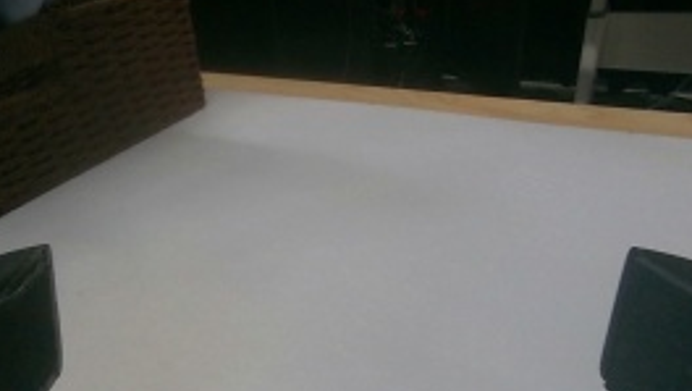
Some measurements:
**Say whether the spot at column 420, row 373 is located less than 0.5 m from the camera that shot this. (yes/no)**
Yes.

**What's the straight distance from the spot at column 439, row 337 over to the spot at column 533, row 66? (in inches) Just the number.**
66.9

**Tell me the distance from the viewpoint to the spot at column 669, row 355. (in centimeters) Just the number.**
8.2

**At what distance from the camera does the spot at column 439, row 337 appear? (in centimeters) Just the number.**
25.8

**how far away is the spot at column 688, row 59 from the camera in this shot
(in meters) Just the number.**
1.593

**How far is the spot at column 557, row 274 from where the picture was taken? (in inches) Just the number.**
11.5

